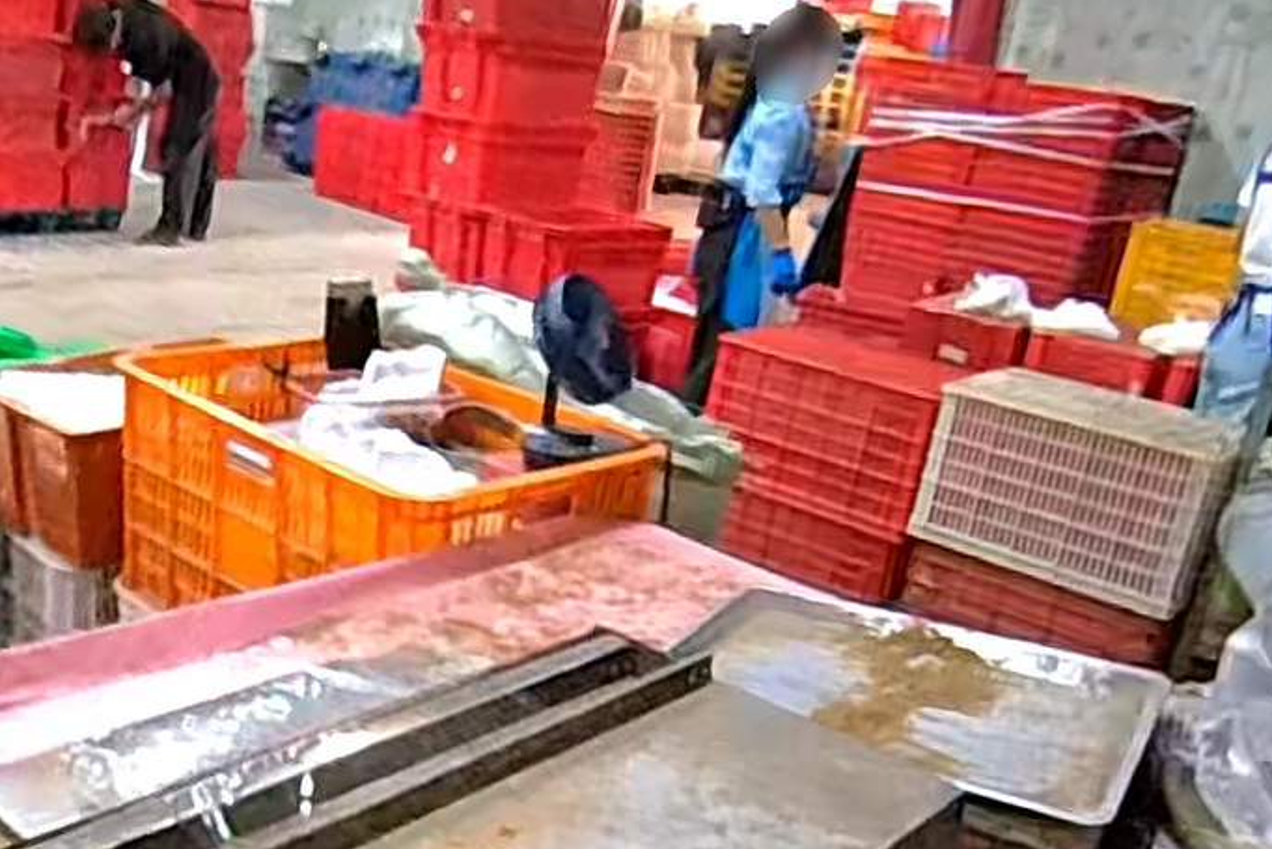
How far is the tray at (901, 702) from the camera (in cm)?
95.7
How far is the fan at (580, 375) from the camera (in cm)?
149.7
